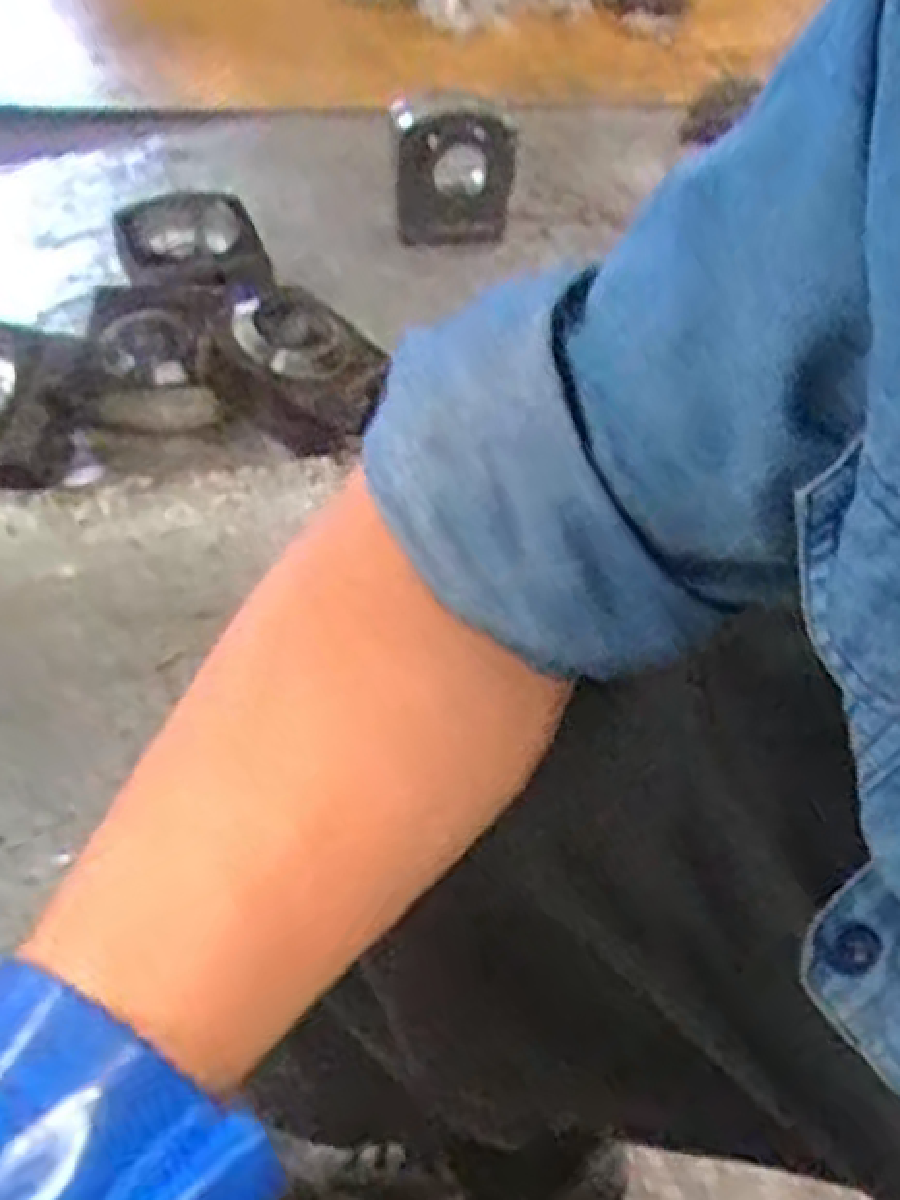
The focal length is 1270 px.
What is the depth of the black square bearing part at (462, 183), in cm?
179.5
